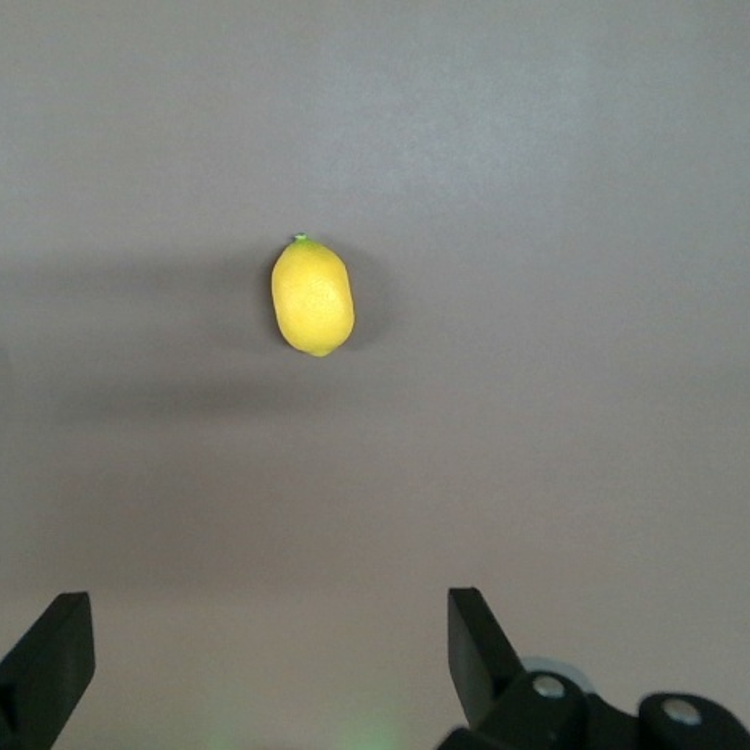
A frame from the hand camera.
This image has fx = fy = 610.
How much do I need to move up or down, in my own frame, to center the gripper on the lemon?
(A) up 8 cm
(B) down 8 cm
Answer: (A)
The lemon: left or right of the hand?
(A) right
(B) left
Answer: (A)
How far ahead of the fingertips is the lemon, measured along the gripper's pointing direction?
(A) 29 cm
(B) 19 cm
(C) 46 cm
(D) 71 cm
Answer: (A)
